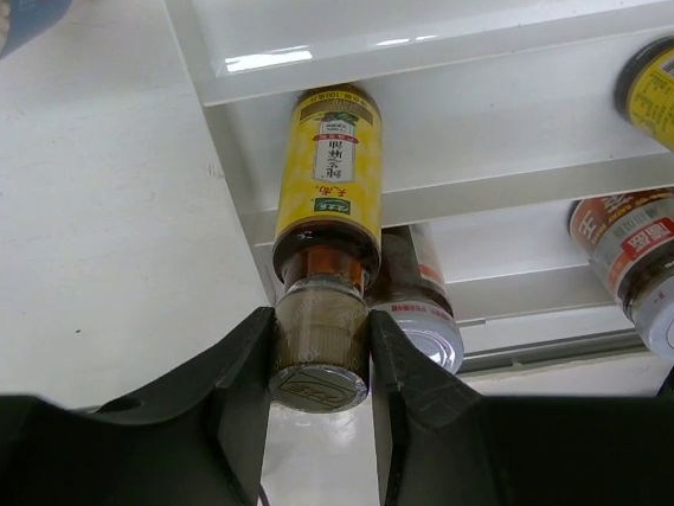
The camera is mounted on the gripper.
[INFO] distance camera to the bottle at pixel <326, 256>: 14.3 centimeters
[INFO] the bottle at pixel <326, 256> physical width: 3.5 centimeters
